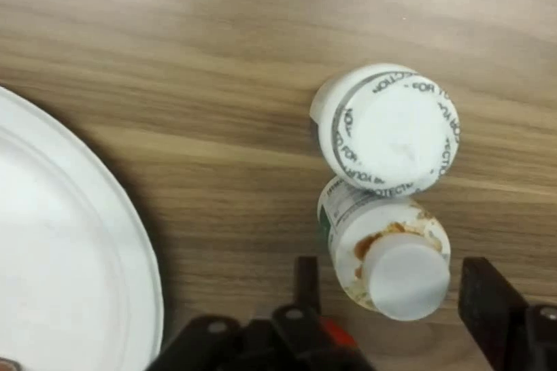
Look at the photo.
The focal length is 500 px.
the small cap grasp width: 3 cm
